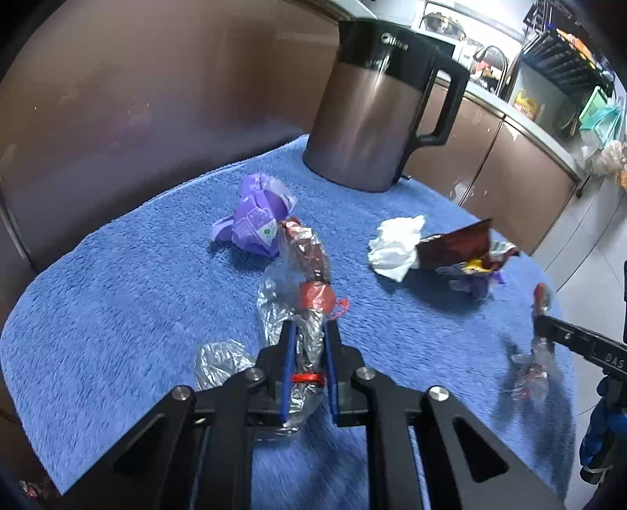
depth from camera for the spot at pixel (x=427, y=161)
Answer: Approx. 34.5 inches
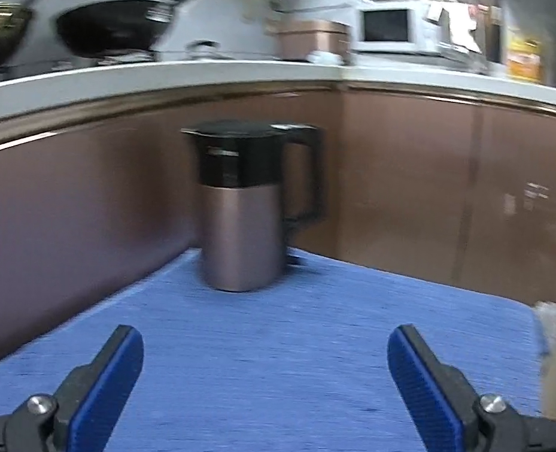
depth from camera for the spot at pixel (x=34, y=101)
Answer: Approx. 14.7 inches
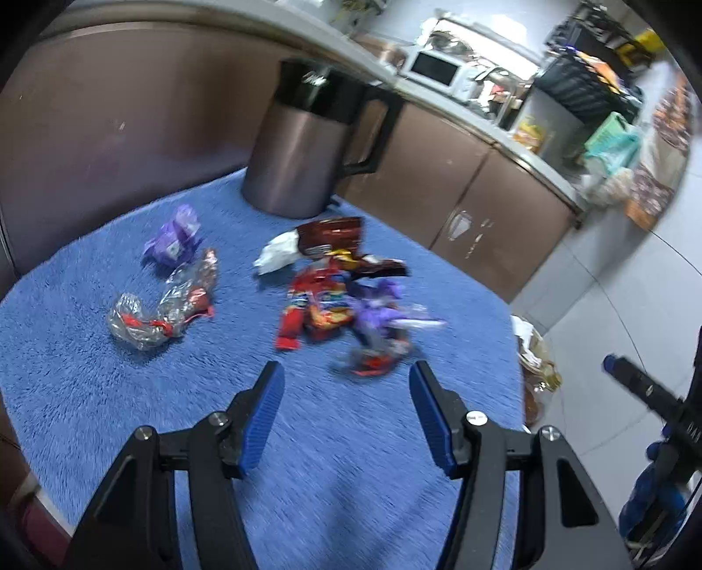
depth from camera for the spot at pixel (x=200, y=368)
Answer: Approx. 7.2 inches
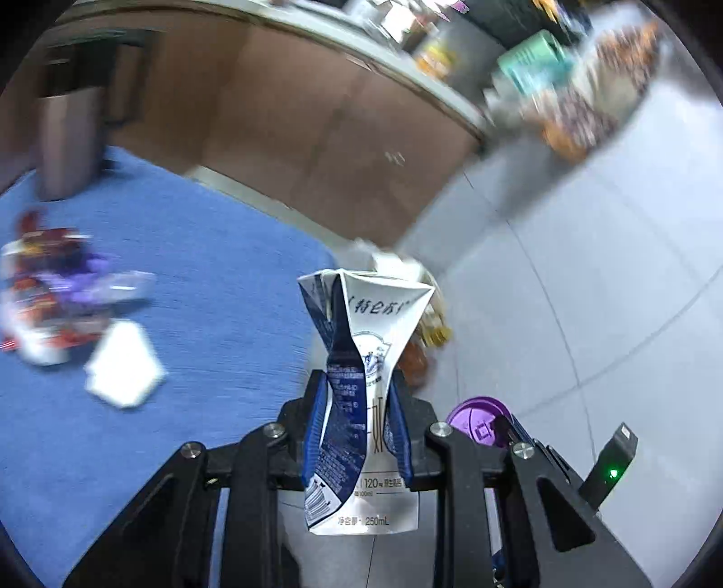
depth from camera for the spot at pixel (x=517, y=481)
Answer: Approx. 2.0 inches
